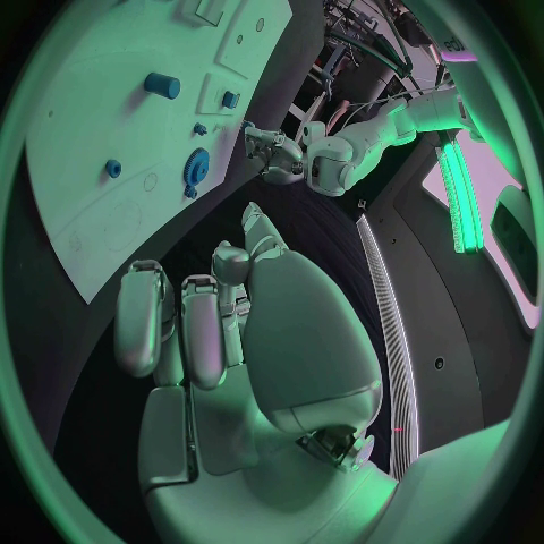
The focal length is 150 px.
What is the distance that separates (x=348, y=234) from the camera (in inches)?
86.14

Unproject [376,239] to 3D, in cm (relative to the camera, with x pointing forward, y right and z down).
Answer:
(208.9, 176.6, -42.1)

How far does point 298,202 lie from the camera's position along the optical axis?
66.77 inches

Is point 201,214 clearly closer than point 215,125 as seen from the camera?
No

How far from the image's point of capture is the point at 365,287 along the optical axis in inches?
63.19

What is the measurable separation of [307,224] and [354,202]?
190.2 cm

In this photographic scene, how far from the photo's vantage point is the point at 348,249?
72.54 inches

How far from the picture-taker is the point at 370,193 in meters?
2.570

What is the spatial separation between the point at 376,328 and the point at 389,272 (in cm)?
66.6

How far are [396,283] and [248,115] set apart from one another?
1956 mm

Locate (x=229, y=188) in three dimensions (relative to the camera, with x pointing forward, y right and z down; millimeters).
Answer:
(500, -134, -236)

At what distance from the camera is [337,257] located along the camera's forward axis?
153.1 cm

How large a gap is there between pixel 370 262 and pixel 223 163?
2.344 meters

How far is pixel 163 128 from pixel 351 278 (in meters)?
1.731

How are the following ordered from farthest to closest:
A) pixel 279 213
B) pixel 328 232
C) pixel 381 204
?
1. pixel 381 204
2. pixel 328 232
3. pixel 279 213

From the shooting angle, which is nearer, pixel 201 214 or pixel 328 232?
pixel 201 214

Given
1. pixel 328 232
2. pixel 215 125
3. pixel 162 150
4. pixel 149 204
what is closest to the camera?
pixel 162 150

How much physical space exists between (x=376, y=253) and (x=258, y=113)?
7.598 ft

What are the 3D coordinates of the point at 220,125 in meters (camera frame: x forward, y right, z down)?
(0.237, -0.092, -0.229)

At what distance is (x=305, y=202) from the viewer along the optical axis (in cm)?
182.0

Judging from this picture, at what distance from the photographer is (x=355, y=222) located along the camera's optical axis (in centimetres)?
280.0

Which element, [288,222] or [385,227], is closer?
[288,222]

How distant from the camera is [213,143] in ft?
0.837
